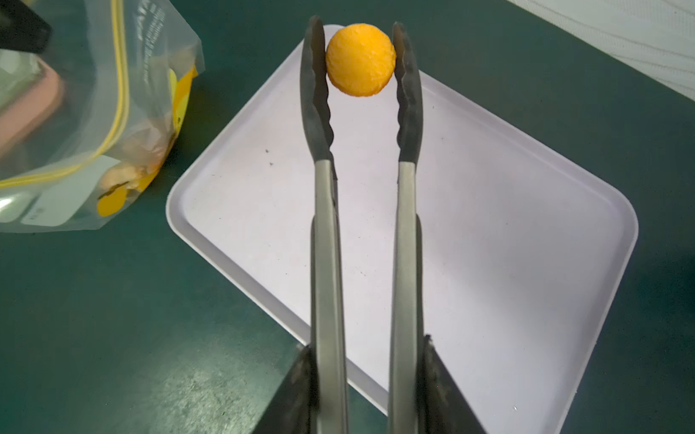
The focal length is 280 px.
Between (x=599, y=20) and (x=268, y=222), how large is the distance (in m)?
0.441

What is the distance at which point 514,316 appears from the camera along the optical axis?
24.8 cm

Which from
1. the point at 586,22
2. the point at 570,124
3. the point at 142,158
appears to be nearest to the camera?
the point at 142,158

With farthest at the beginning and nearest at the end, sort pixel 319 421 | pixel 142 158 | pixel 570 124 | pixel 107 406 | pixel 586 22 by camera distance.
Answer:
pixel 586 22 > pixel 570 124 > pixel 107 406 > pixel 142 158 > pixel 319 421

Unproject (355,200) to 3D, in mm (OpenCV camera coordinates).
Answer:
(9, -16, 282)

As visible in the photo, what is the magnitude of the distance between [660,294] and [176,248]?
0.450m

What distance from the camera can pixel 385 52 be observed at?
0.113 metres

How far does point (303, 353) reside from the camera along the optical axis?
8.2 cm

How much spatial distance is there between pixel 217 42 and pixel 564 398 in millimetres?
484

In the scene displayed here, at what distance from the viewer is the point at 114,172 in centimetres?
21.4

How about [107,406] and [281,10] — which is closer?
[107,406]

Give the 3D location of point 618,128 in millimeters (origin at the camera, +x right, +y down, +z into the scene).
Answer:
(295, -89, 288)

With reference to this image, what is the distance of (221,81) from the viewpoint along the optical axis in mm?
327

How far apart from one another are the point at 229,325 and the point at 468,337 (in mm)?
210

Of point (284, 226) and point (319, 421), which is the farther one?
point (284, 226)

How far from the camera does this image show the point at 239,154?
301 mm

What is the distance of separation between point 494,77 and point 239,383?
0.385 meters

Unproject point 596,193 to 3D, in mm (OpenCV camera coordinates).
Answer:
(249, -21, 269)

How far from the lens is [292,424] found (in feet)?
0.217

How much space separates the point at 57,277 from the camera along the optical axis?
28.4 cm

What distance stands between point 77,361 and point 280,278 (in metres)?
0.181

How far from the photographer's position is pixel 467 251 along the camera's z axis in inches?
10.40

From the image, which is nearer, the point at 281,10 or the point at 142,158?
the point at 142,158
